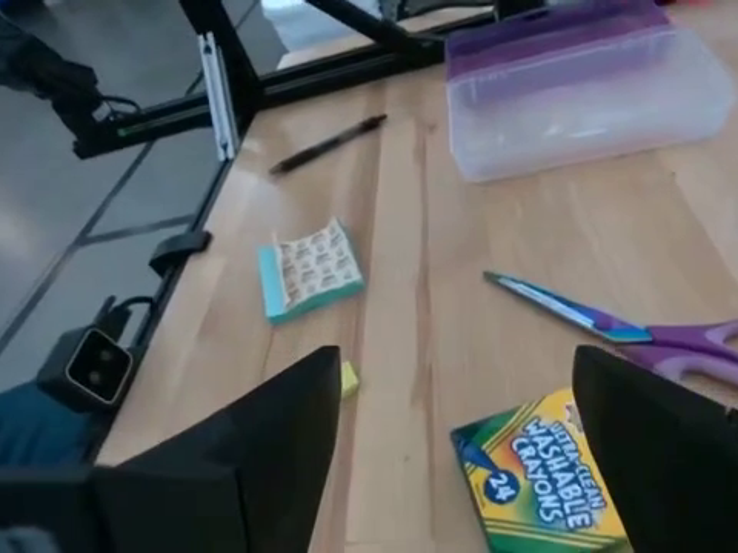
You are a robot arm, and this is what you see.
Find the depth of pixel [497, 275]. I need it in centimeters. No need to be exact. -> 34 cm
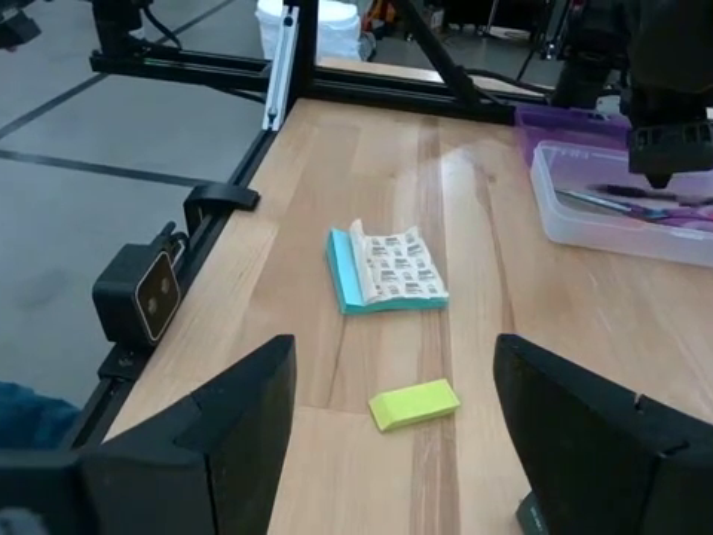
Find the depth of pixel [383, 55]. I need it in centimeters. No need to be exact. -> 312 cm
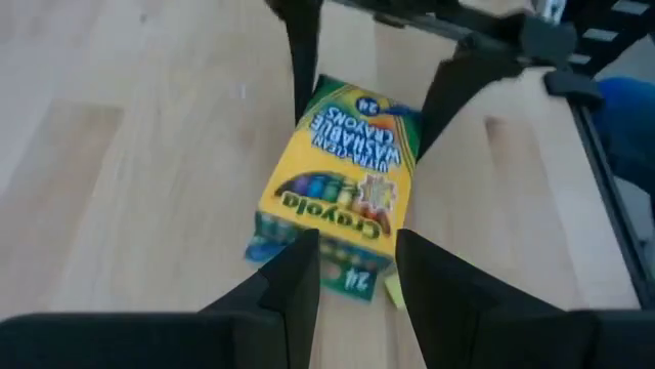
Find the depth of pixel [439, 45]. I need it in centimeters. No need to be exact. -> 28 cm
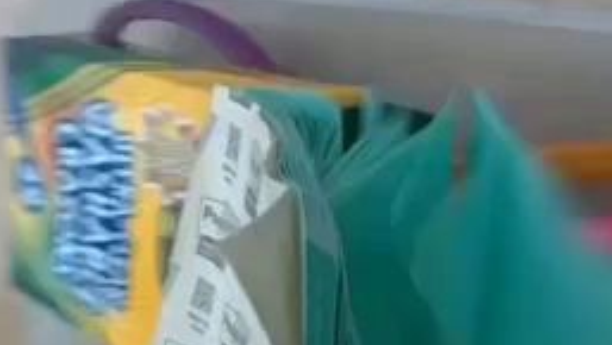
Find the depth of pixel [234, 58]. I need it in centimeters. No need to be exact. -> 21 cm
